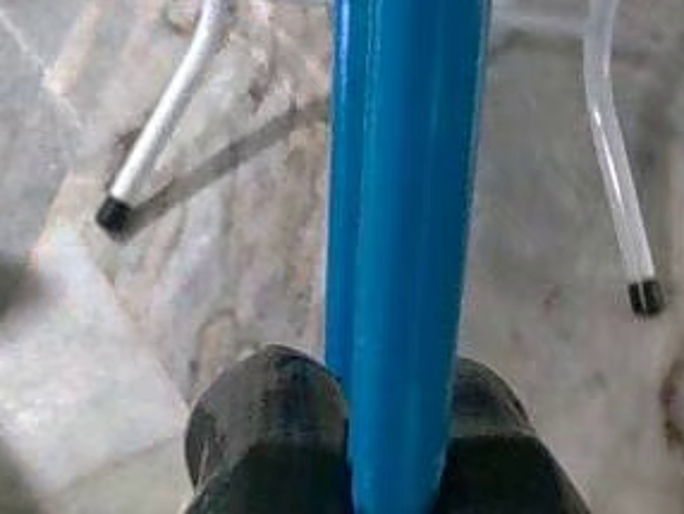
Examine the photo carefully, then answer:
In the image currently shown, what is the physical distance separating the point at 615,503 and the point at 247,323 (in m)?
0.35

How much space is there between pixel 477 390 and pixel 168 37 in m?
1.04

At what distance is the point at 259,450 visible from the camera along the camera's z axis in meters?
0.07

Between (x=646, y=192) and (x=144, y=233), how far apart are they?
18.77 inches

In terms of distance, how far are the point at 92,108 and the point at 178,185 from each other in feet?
0.47

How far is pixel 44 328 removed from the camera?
0.88 meters

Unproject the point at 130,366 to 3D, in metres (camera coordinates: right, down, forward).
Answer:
(-0.193, 0.099, 0.862)

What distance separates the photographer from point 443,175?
0.203ft

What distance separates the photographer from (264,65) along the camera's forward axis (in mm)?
1039

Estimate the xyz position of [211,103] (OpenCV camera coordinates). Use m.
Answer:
(-0.137, -0.157, 1.014)

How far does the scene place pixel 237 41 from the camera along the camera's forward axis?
1.06 metres

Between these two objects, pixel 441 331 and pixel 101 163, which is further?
pixel 101 163

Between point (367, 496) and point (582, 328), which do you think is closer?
point (367, 496)

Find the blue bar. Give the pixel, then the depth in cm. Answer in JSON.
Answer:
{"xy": [412, 123], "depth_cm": 6.2}

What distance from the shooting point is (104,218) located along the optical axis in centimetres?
92.4

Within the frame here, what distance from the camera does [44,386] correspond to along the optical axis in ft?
2.81

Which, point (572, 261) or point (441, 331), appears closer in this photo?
point (441, 331)

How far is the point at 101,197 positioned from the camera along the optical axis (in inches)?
37.73
